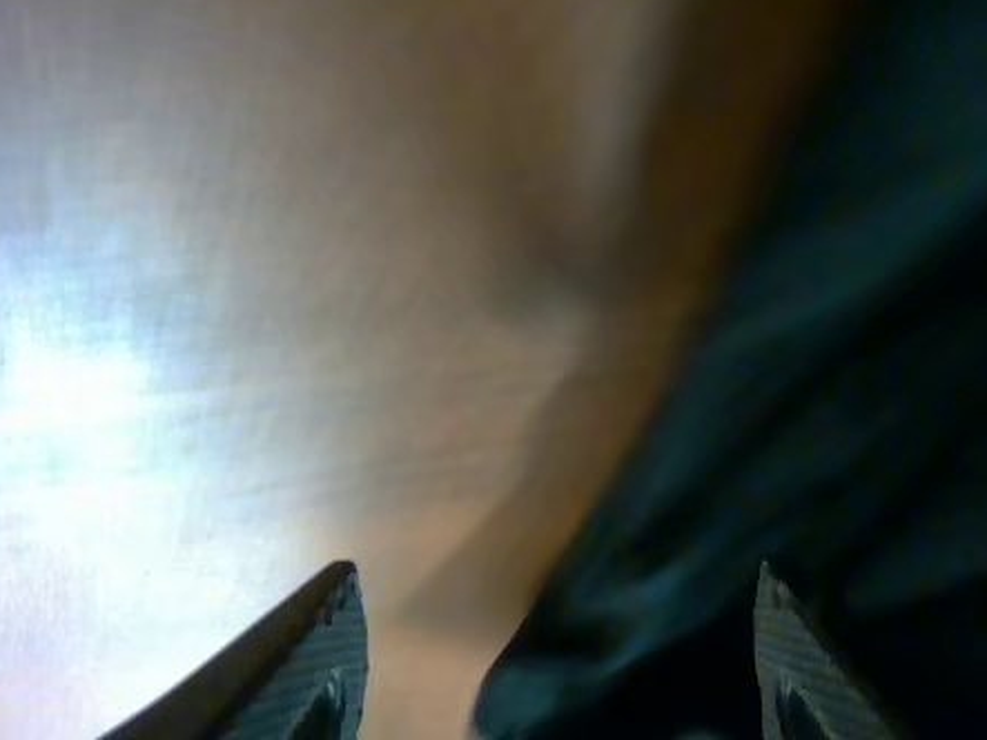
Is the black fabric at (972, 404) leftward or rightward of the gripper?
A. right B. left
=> A
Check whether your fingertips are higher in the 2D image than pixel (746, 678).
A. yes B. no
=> A
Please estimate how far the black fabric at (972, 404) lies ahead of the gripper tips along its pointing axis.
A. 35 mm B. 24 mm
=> A
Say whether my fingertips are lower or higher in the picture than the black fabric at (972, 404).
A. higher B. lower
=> B
